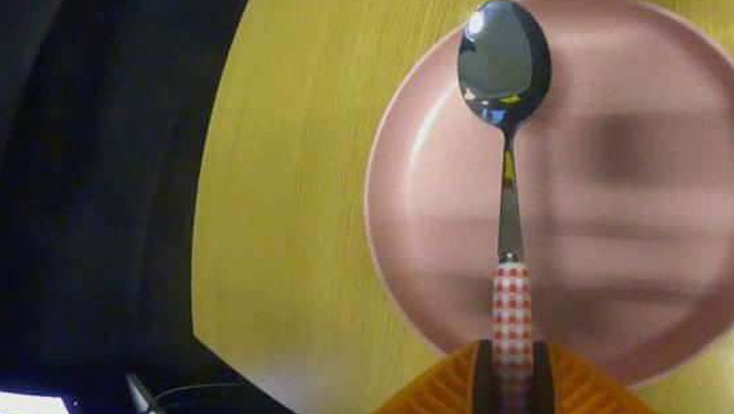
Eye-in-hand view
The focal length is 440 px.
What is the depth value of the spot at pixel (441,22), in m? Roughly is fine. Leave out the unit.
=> 0.26
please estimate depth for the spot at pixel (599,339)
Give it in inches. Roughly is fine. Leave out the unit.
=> 7
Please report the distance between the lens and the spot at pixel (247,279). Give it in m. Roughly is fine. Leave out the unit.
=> 0.41
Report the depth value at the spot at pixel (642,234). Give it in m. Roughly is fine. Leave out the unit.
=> 0.16
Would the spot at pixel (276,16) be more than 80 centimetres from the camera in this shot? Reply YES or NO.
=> NO
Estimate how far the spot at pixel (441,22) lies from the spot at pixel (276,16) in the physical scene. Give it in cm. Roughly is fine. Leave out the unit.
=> 24
